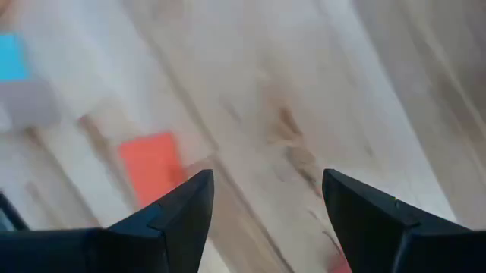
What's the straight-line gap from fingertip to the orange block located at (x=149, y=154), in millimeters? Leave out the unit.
87
